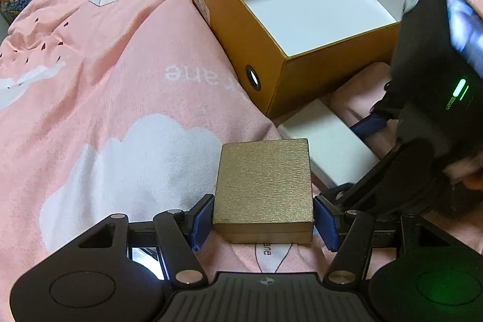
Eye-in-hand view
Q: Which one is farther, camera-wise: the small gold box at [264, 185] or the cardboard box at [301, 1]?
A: cardboard box
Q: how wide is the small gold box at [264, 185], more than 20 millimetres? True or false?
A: True.
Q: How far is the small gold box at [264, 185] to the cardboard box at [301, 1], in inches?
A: 11.0
